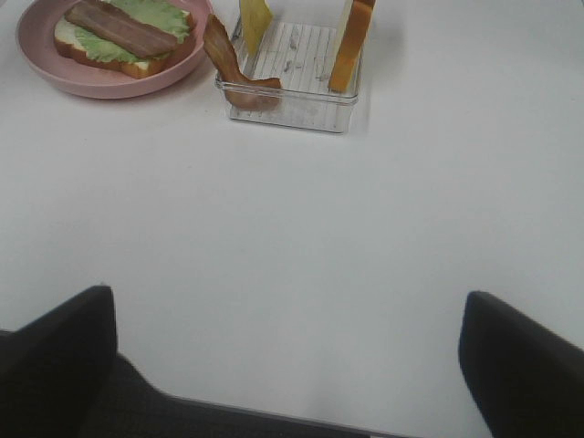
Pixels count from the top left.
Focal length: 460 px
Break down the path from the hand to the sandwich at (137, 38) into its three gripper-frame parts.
That's 15.2 centimeters to the left, 6.1 centimeters up and 40.6 centimeters forward.

